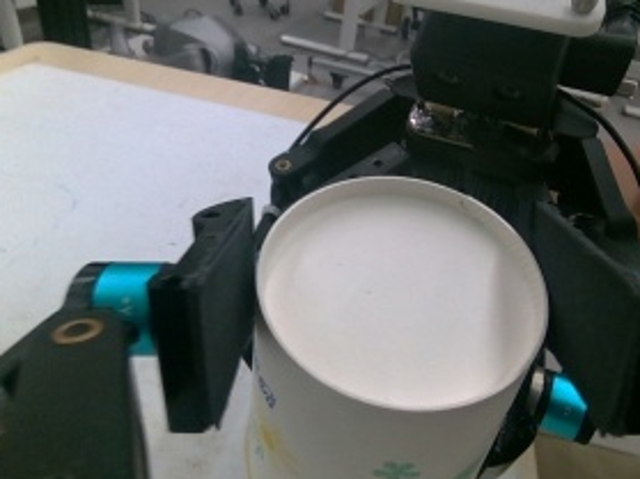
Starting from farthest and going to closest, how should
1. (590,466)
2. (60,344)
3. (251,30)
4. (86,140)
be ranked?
(251,30), (86,140), (590,466), (60,344)

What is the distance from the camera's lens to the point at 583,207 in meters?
0.152

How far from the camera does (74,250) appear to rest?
32.3 cm

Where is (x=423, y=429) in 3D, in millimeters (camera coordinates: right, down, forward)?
(15, 27, 69)

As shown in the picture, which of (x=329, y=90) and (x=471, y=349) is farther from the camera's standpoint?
(x=329, y=90)

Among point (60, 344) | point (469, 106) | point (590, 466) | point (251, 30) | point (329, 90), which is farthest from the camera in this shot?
point (251, 30)

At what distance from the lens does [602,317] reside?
7.5 centimetres

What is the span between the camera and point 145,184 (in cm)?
39.0

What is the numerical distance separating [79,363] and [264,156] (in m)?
0.396

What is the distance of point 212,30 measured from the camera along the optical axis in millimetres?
1895

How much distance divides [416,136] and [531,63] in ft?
0.142

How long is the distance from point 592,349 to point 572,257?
0.054 ft

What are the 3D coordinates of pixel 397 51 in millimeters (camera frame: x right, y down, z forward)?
(450, -1083, 2820)

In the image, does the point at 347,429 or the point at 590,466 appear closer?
the point at 347,429

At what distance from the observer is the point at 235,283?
8.7 centimetres

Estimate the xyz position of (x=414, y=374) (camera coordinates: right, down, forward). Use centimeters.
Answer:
(1.4, 2.0, 7.3)

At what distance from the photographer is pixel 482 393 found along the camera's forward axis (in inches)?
2.70

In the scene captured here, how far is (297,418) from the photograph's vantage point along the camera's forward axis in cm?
7.8

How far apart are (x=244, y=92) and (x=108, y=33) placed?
6.800ft

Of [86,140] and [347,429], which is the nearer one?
[347,429]

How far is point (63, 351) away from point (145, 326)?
0.052 feet

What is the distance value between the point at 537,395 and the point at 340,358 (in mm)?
73

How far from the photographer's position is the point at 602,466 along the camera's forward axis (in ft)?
1.088
